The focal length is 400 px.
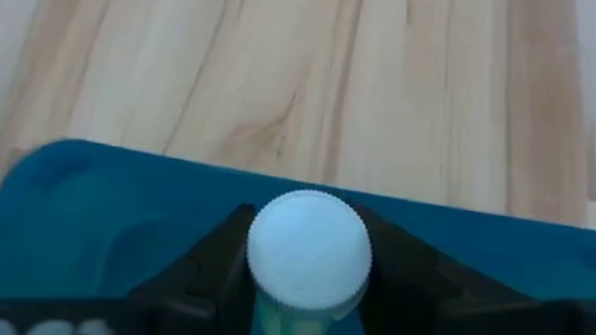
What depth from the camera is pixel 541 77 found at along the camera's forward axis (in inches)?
7.92

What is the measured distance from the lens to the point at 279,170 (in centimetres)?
18.2

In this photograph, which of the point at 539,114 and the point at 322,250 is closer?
the point at 322,250

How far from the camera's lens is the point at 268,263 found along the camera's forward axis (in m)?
0.080

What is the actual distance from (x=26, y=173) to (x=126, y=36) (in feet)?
0.377

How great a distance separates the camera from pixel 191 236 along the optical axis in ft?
0.557

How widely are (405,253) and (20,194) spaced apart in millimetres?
108

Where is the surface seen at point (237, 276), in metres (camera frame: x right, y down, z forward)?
(-0.011, 0.019, 0.072)

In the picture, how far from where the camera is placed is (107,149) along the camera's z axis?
0.113 m

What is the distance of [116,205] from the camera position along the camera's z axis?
6.14 inches

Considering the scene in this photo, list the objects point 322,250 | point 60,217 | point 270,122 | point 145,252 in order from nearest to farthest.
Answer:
point 322,250 < point 60,217 < point 145,252 < point 270,122

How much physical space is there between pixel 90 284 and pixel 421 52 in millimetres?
186

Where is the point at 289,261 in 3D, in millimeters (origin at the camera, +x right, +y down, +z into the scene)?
(-2, 19, 81)

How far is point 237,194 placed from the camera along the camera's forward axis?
4.70 inches

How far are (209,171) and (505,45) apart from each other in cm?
17.2

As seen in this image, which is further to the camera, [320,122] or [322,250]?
[320,122]

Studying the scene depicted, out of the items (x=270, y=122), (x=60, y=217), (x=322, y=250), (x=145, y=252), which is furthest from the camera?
(x=270, y=122)

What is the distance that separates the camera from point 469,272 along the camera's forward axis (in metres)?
0.071

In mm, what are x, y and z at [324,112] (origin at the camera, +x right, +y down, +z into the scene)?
(12, -26, 191)

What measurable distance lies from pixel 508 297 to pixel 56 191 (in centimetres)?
12.6

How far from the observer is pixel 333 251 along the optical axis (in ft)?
0.271

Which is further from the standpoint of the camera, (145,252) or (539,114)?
(539,114)

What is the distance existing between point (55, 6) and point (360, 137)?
17.9 centimetres
